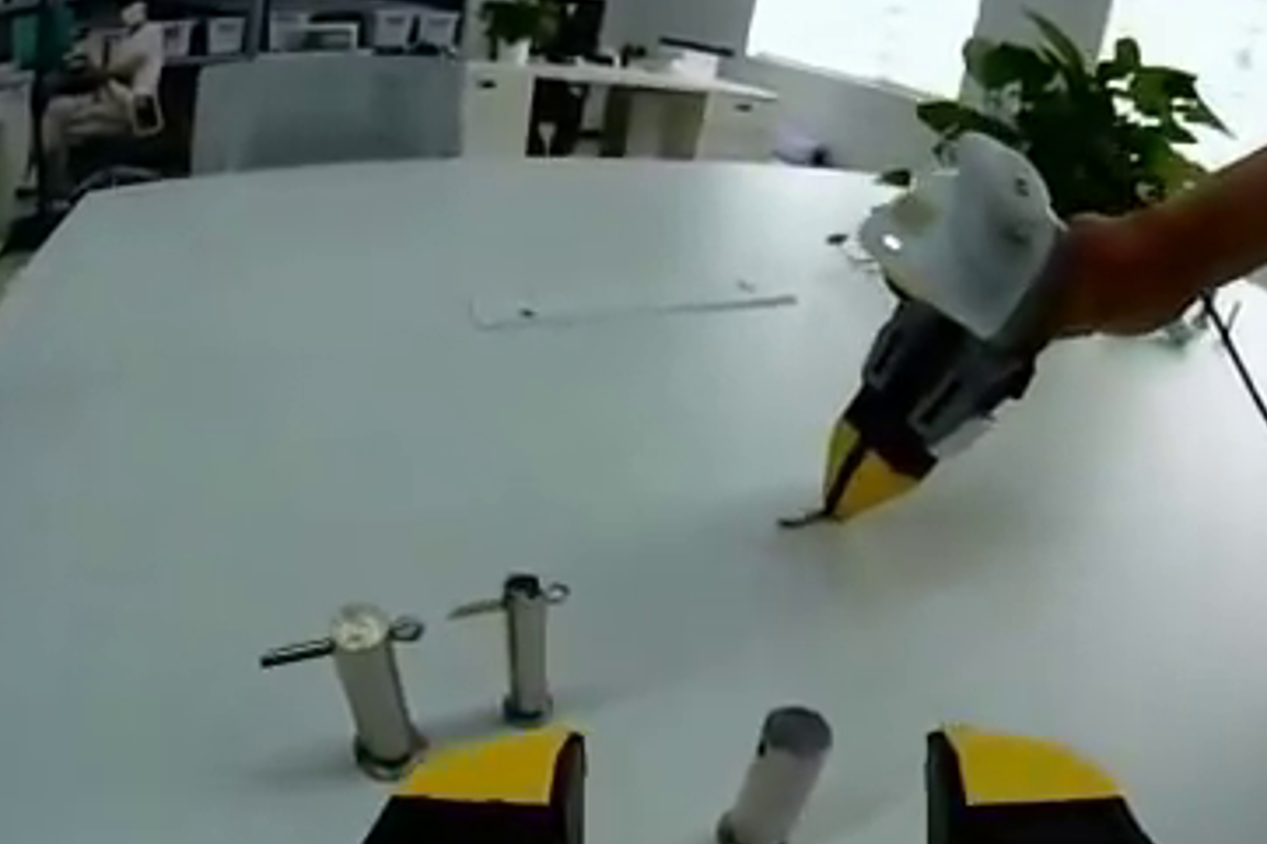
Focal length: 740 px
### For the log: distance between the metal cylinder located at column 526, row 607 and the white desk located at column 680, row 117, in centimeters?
347.0 cm

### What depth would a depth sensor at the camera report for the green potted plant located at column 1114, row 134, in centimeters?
77.9 cm

